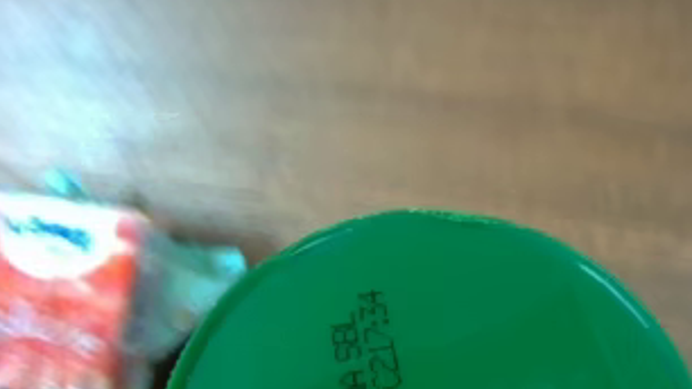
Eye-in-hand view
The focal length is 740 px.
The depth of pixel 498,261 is 8.8 centimetres.
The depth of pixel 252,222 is 30.9 centimetres.
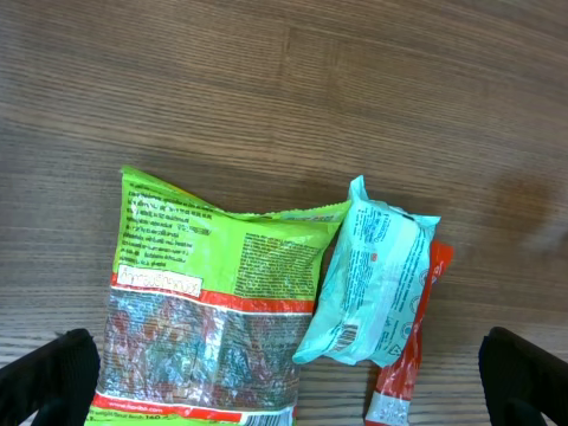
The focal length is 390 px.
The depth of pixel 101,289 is 24.2 centimetres.
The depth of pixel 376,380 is 29.2 centimetres.
